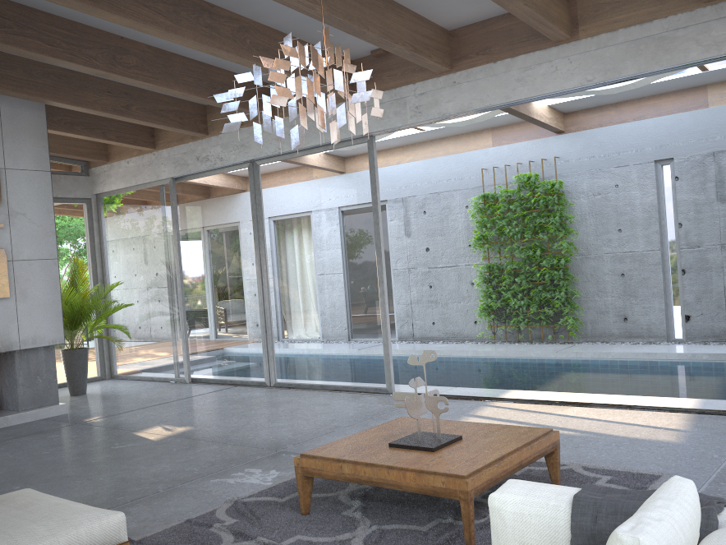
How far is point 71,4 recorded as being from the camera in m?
5.20

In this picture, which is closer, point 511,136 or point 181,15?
point 181,15

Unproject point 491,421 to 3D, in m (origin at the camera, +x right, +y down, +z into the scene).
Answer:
(1.07, 1.24, 6.05)

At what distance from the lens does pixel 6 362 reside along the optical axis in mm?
7868

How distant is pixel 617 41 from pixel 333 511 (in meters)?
4.32

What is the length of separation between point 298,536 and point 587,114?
8.51 meters

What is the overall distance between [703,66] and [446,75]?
12.7 ft

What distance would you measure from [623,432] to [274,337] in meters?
4.56

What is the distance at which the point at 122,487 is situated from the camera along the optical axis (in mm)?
4906

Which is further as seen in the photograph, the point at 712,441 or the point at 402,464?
the point at 712,441

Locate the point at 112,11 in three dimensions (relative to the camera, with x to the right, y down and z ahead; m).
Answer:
(-1.85, -1.92, 5.38)

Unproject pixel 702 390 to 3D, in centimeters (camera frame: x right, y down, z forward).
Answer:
(324, 112, 695)

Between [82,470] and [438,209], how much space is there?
7839 millimetres

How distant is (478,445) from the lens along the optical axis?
3913 mm

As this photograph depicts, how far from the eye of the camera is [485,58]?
21.8 feet

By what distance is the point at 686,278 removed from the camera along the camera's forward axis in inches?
383

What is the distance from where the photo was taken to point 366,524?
12.5 ft

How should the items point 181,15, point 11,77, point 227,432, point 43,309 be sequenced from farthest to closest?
point 43,309, point 11,77, point 227,432, point 181,15

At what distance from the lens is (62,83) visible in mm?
7564

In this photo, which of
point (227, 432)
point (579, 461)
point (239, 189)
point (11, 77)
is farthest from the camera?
point (239, 189)

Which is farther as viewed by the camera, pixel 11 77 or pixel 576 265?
pixel 576 265

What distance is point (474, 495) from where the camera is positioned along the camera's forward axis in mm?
3410

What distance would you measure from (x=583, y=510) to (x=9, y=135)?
7.29 m
